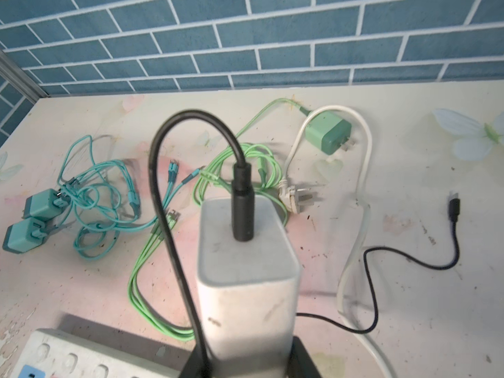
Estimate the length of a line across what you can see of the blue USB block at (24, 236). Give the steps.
Physical size: about 4.3 cm
Edges: (18, 222), (30, 249)
Apparent size = sqrt((30 - 18)^2 + (249 - 222)^2) = 30 px
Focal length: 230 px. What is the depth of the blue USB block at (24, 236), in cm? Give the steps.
Distance from the camera = focal length * physical size / apparent size = 230 * 4.3 / 30 = 33.0 cm
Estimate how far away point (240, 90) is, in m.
0.421
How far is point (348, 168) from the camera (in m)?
0.303
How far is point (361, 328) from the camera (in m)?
0.225
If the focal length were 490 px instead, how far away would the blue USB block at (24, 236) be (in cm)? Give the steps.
Distance from the camera = focal length * physical size / apparent size = 490 * 4.3 / 30 = 70.2 cm
